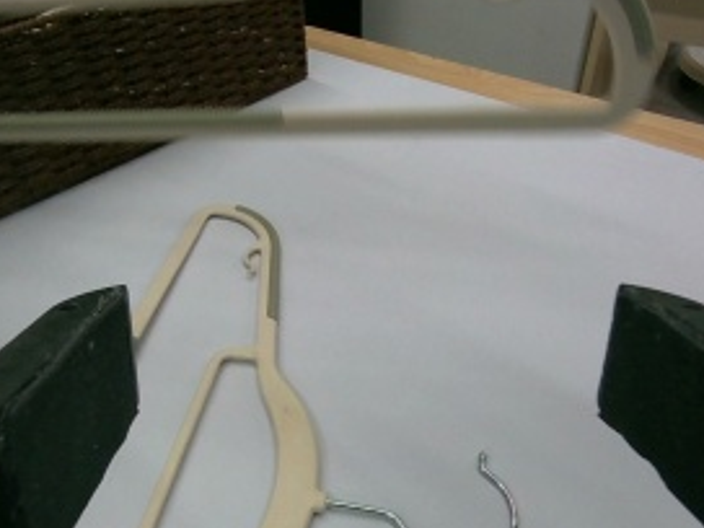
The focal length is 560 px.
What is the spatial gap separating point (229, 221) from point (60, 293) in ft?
0.392

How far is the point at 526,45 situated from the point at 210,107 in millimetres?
1293

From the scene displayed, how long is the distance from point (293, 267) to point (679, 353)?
28.3 cm

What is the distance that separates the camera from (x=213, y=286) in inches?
13.51

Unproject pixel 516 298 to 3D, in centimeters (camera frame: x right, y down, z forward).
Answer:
(9.2, 2.0, 32.3)

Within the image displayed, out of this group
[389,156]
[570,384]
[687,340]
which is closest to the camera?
[687,340]

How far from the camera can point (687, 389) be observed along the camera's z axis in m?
0.081

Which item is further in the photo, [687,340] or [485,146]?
[485,146]

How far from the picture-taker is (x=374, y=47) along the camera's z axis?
0.664 metres

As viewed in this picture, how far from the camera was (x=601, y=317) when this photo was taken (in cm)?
30.9

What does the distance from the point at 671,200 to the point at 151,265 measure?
13.60 inches

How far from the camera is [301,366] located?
292 millimetres

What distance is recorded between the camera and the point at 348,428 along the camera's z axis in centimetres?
26.2

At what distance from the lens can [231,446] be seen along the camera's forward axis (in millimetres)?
257

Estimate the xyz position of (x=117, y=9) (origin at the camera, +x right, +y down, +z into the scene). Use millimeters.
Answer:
(-173, -189, 408)

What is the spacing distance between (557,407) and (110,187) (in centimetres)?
35.8

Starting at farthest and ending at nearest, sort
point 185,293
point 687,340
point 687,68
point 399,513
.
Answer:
1. point 687,68
2. point 185,293
3. point 399,513
4. point 687,340

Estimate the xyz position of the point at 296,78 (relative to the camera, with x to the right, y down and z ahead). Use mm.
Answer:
(-56, -185, 563)

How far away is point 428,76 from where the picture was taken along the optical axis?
600mm

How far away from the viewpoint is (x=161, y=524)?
0.752 ft

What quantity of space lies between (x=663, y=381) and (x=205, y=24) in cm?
46.9

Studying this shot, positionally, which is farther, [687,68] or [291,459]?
[687,68]

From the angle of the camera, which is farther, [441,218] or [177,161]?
[177,161]
